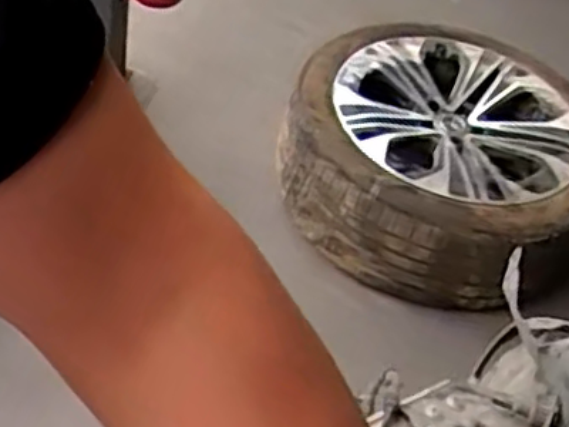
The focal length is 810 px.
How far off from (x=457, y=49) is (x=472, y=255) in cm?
50.2

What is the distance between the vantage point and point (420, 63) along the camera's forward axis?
1790mm

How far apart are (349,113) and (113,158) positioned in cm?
143.5

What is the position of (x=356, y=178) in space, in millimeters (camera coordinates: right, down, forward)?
(129, -64, 1518)

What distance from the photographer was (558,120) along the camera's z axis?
1695mm

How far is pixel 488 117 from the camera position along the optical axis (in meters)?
1.721

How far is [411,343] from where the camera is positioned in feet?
5.409

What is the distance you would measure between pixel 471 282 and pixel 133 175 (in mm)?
1388

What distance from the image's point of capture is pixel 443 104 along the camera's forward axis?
67.01 inches

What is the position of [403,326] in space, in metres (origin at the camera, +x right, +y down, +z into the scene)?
(0.230, 0.223, 1.652)

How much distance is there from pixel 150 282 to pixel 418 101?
4.871 ft

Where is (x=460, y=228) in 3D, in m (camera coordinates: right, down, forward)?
(0.305, 0.026, 1.487)

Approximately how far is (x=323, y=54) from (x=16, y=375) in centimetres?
90.5

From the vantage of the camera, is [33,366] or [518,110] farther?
[518,110]

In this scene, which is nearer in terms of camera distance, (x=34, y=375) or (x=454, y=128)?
(x=34, y=375)

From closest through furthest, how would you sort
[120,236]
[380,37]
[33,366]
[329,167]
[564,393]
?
[120,236]
[564,393]
[33,366]
[329,167]
[380,37]

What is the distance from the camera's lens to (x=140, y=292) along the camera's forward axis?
234 mm

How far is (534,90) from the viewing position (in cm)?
174.2

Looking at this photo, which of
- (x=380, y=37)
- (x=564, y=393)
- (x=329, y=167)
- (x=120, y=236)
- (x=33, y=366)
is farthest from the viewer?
(x=380, y=37)

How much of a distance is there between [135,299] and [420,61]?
163.2cm

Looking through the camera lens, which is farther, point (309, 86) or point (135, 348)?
point (309, 86)

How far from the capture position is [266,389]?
25.2 cm

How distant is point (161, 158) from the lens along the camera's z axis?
9.81 inches
